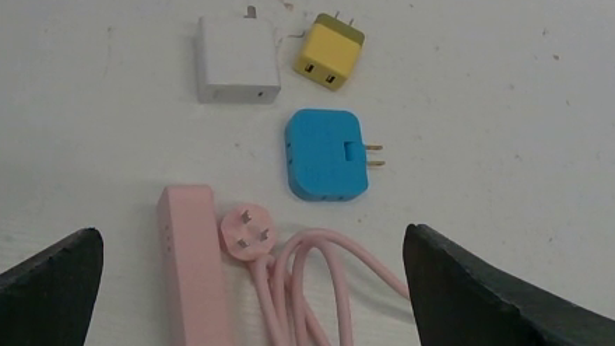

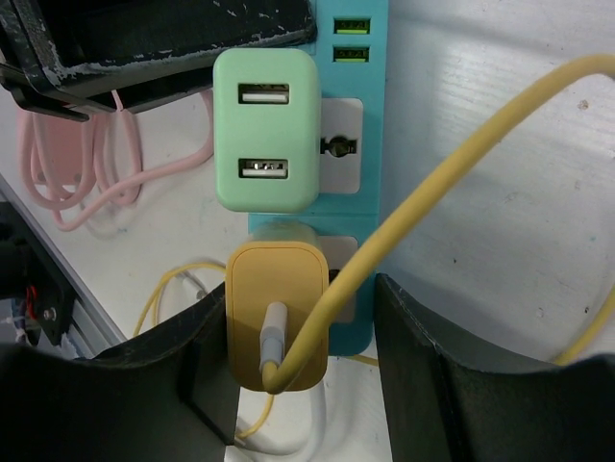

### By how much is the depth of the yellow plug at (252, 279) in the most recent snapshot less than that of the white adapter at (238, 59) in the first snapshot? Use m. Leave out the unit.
0.274

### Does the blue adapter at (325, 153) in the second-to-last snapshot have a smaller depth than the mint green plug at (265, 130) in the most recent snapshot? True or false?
false

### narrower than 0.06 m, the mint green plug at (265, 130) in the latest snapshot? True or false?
true

